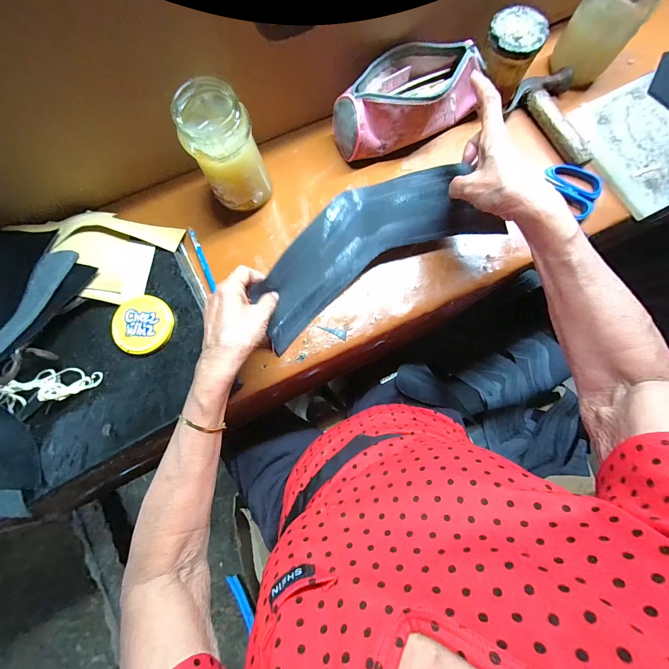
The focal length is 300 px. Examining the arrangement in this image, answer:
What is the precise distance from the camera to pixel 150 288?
1.231ft

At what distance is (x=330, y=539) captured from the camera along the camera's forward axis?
22.6 centimetres

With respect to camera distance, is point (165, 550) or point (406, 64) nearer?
point (165, 550)

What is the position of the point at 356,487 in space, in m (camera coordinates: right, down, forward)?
(0.020, 0.135, 0.263)

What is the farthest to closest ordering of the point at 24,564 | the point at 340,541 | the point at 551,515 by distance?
the point at 24,564
the point at 340,541
the point at 551,515

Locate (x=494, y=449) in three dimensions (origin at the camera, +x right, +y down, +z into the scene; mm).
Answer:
(363, 261, 672)

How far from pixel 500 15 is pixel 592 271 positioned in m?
0.36

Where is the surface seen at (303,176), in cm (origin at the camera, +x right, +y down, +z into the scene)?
(-4.4, -22.7, 42.5)

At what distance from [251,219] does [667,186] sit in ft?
1.82

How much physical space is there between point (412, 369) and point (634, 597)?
0.35m

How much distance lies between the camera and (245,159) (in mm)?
340

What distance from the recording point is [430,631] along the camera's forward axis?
158 mm

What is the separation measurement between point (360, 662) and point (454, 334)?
21.80 inches

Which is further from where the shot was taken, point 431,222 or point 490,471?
point 431,222

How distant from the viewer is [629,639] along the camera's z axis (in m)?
0.12

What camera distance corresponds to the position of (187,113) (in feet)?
1.05

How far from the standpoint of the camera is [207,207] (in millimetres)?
413

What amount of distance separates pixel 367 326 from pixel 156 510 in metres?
0.28

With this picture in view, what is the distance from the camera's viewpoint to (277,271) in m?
0.36

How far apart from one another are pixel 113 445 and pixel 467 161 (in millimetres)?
521

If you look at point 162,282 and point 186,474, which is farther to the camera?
point 162,282

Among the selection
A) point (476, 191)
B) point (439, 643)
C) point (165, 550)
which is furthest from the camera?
point (476, 191)

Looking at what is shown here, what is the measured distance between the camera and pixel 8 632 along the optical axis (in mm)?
1013
